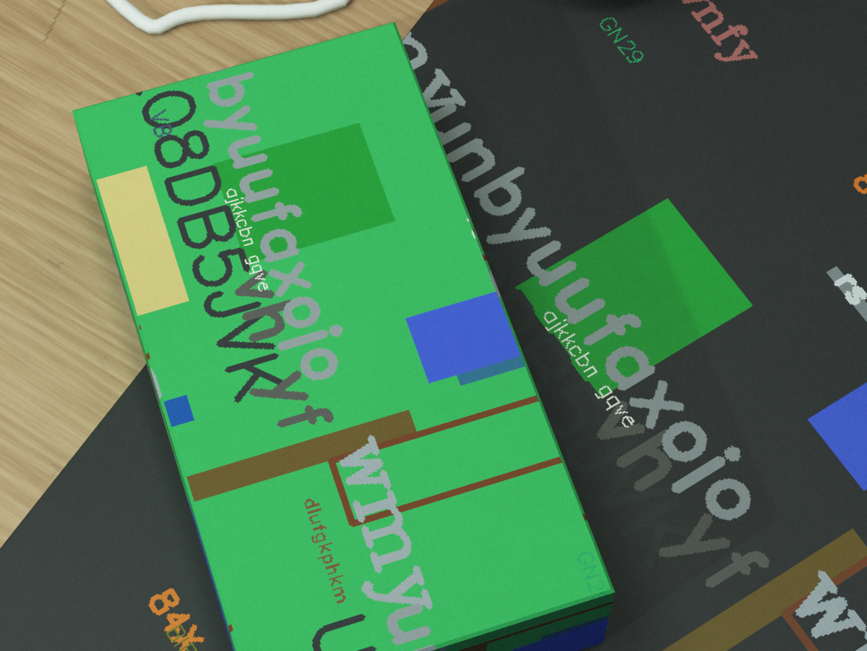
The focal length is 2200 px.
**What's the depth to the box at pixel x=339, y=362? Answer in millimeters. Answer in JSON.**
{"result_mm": 549}

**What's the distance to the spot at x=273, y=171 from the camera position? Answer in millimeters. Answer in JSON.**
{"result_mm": 573}

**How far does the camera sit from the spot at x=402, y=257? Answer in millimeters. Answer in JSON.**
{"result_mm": 562}

